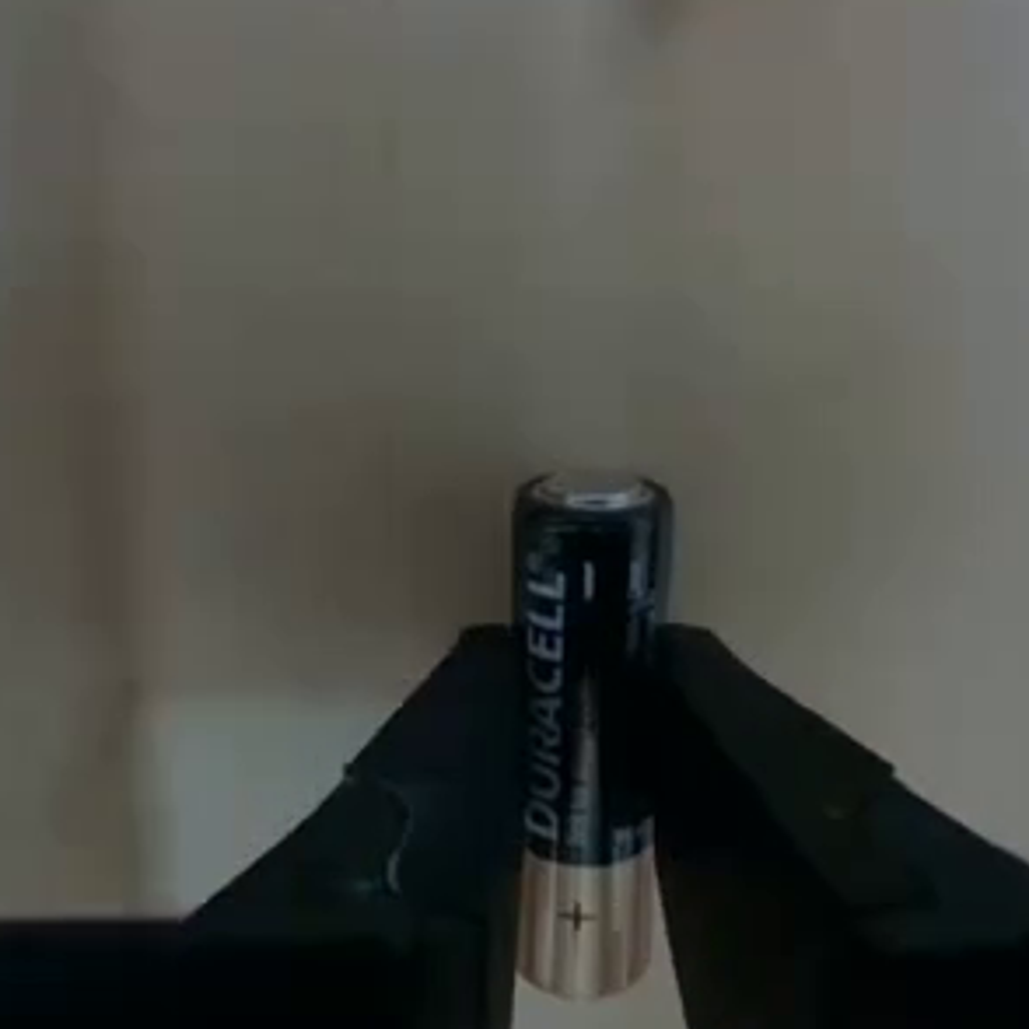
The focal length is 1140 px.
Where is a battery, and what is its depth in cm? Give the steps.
Location: (593, 519)
Opposite edges: (591, 474), (591, 995)
Size in the image = 995 - 474 = 521 px
Actual size ≈ 4.7 cm
Distance from the camera = focal length × actual size / size in the image = 1140 × 4.7 / 521 = 10.3 cm
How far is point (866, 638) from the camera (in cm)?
11.4
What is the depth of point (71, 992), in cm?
3.5
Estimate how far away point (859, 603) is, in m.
0.112
